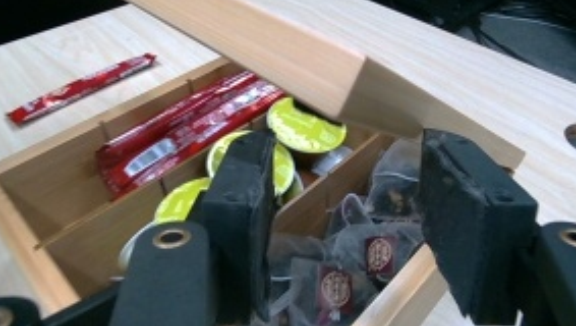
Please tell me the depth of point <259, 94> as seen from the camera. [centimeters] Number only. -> 31
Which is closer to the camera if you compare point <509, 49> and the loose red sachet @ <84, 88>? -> loose red sachet @ <84, 88>
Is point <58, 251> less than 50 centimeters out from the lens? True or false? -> True
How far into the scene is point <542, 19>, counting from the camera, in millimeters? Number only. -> 1924
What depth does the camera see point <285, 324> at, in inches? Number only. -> 9
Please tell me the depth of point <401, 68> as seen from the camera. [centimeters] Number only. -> 48
